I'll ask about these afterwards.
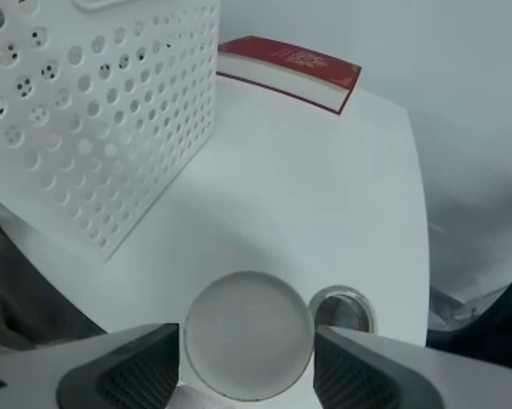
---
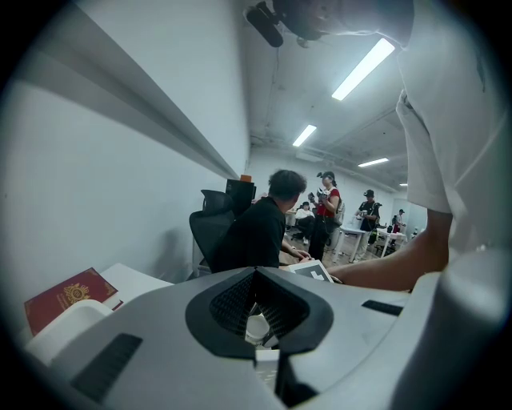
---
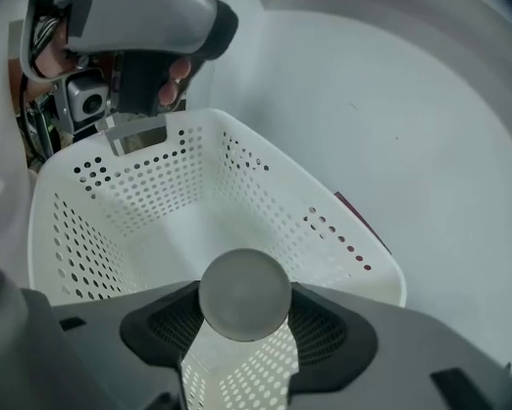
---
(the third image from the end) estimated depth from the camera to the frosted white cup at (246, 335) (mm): 66
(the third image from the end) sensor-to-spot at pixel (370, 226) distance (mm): 230
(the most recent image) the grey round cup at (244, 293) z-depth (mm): 68
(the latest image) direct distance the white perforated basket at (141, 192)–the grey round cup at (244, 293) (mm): 235
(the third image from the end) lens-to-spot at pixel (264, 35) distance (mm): 542
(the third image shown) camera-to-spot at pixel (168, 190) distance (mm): 247
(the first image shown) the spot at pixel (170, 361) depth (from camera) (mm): 74
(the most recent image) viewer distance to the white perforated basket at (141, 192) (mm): 204
